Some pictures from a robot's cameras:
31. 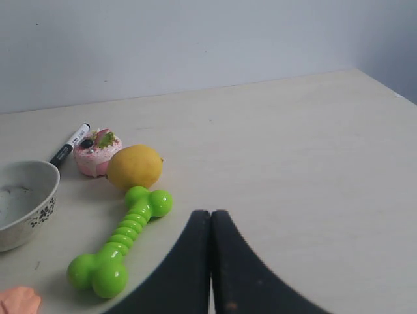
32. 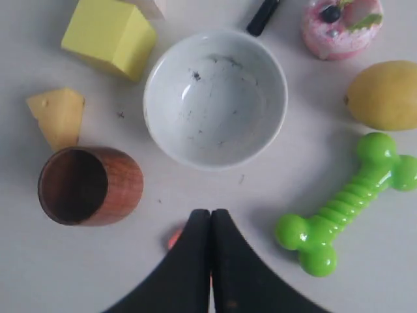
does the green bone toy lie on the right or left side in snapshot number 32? right
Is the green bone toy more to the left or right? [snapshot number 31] left
